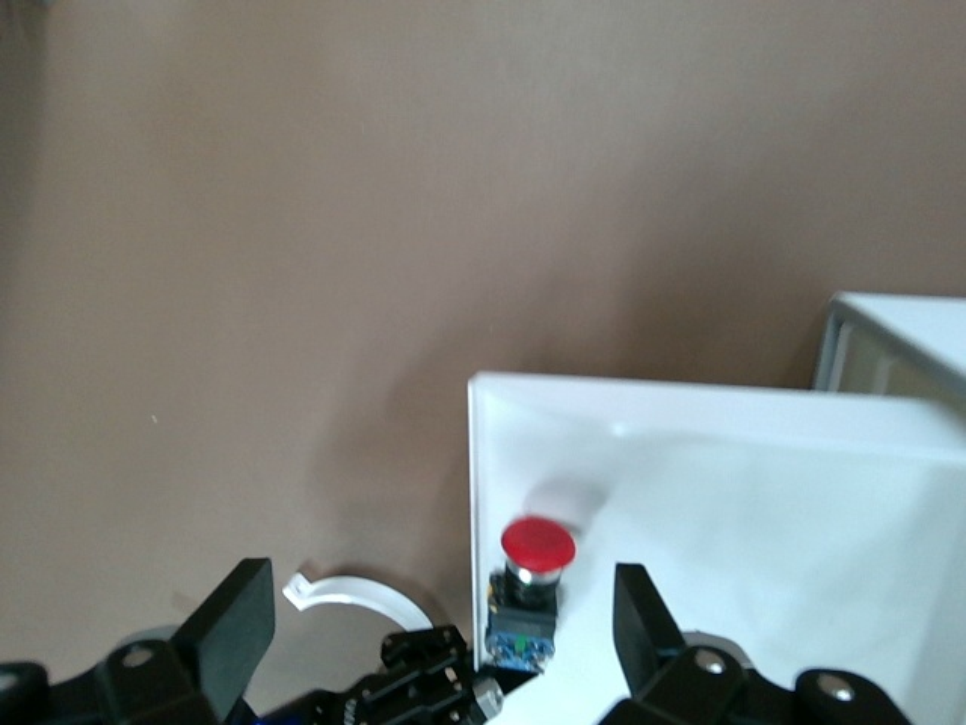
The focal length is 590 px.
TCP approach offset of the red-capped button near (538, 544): 14.4 cm
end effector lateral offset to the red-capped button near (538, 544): 4.0 cm to the right
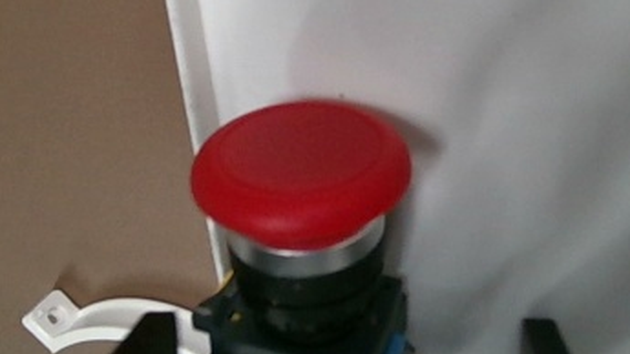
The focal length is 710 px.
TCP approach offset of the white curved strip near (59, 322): 21.7 cm
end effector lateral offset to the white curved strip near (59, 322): 17.5 cm to the left
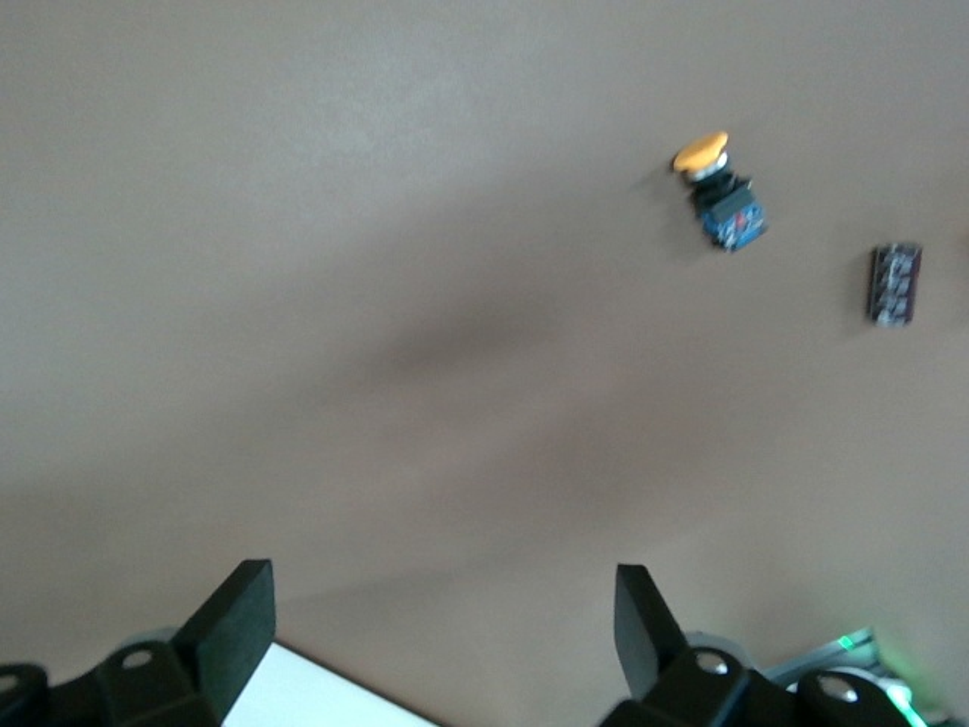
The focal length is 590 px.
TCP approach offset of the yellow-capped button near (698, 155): 26.8 cm
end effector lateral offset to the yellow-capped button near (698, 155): 16.2 cm to the right
